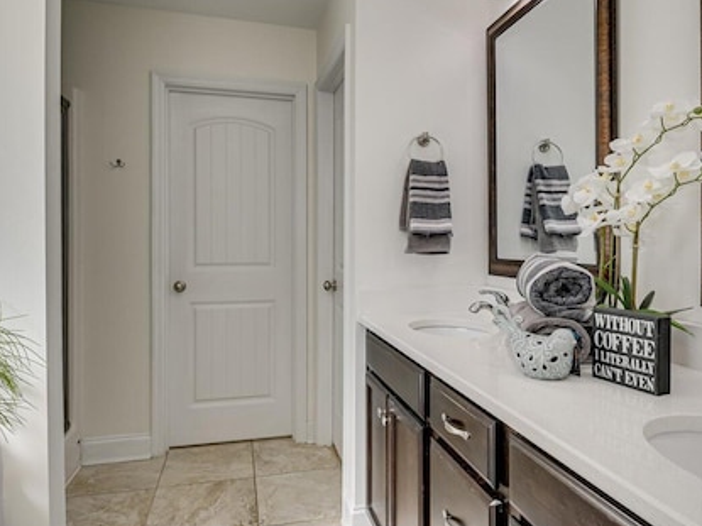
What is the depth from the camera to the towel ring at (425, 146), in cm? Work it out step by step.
Opposite edges: (409, 150), (445, 150)
Real size across the view ≈ 14.9 cm
Apparent size = 445 - 409 = 36 px
Focal length ≈ 570 px
Depth = focal length * real size / apparent size = 570 * 14.9 / 36 = 235.9 cm
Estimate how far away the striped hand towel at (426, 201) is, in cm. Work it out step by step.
Opposite edges: (424, 159), (424, 254)
Real size across the view ≈ 37.5 cm
Apparent size = 254 - 159 = 95 px
Depth = focal length * real size / apparent size = 570 * 37.5 / 95 = 225.0 cm
